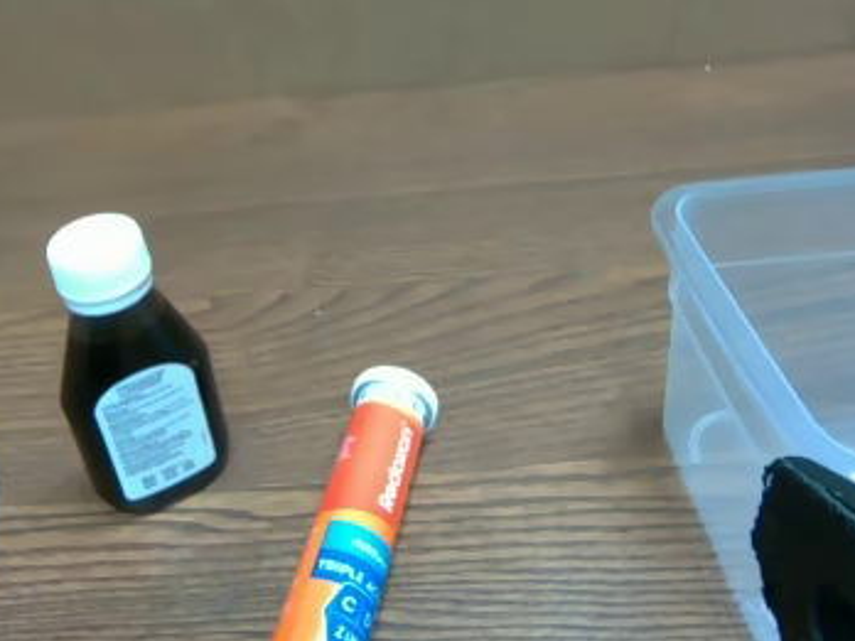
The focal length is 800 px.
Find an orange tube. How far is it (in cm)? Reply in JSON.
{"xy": [364, 543], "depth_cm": 24.6}
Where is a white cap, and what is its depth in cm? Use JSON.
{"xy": [101, 264], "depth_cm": 25.2}
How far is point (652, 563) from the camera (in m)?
0.261
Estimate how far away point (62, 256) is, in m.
0.252
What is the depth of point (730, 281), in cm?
27.4
